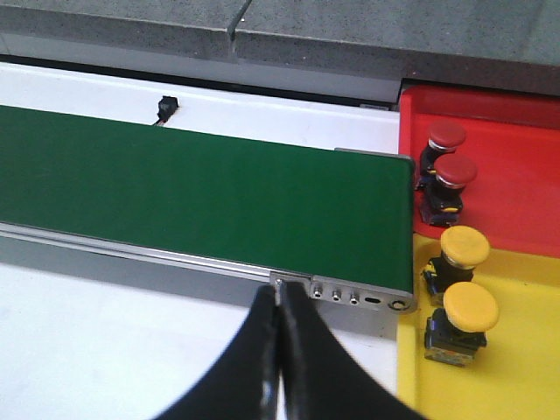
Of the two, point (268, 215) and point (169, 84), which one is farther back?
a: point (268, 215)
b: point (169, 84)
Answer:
b: point (169, 84)
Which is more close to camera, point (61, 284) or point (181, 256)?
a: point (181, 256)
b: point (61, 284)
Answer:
a: point (181, 256)
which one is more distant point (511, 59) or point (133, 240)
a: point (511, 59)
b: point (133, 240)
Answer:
a: point (511, 59)
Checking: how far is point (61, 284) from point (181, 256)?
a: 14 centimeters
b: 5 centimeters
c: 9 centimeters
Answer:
a: 14 centimeters
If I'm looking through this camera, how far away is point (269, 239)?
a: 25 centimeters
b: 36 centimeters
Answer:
b: 36 centimeters
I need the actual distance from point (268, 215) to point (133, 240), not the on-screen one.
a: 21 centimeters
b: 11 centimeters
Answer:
b: 11 centimeters
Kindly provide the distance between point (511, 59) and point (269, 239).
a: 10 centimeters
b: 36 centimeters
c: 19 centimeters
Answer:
b: 36 centimeters
